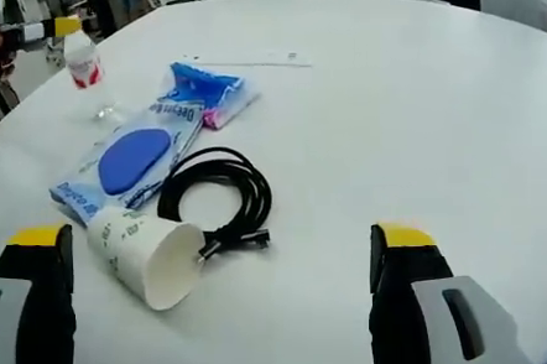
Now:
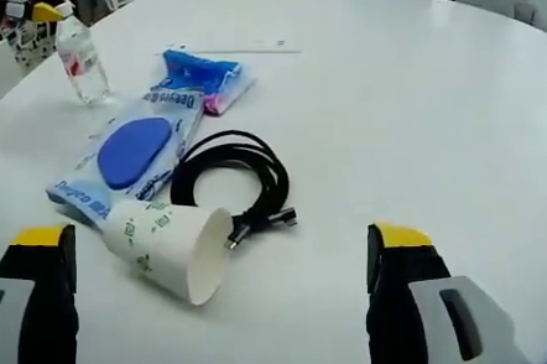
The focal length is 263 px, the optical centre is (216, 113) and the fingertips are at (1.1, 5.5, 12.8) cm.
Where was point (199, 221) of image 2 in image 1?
[161, 234]
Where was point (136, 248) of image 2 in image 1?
[109, 250]
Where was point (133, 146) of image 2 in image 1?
[131, 155]
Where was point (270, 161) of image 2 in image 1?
[253, 177]
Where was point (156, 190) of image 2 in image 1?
[145, 198]
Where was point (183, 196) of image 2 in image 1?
[169, 207]
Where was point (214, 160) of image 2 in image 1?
[202, 174]
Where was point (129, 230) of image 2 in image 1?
[105, 234]
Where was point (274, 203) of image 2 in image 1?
[251, 222]
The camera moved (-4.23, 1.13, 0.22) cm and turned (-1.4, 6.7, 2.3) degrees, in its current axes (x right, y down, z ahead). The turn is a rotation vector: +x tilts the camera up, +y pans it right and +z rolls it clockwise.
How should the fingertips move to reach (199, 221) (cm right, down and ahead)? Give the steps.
Match in image 1: (161, 234)
Lens distortion: large, but it mostly cancels out here
With the camera's turn undone = (161, 234) rotated by (1.4, -6.7, -2.3) degrees = (134, 233)
Parallax in x = 134 − 199 = -65 px
Pixels from centre = 134 − 216 = -82 px
Depth = (focal length × move right − pixels from centre × move ahead) ÷ parallax = (263 × (-4.23) − (-82) × 0.22) ÷ (-65) = (-1112.49 − (-18.04)) ÷ (-65) = -1094.45 ÷ (-65) = 16.8 cm
Right of the camera ≈ -1.2 cm
Down from the camera ≈ 7.3 cm
From the fingertips = (right, down, depth) − fingertips = (-1.2, 7.3, 16.8) − (1.1, 5.5, 12.8) = (-2.3, 1.8, 4.0) cm
Between the fingers? no
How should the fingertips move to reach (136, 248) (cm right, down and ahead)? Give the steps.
Match in image 1: (109, 250)
Lens distortion: too large to triangulate
Depth by eye ≈ 16.0 cm
Right of the camera ≈ -5.6 cm
Down from the camera ≈ 9.4 cm
From the fingertips = (right, down, depth) − fingertips = (-5.6, 9.4, 16.0) − (1.1, 5.5, 12.8) = (-6.7, 3.9, 3.2) cm
Between the fingers? no
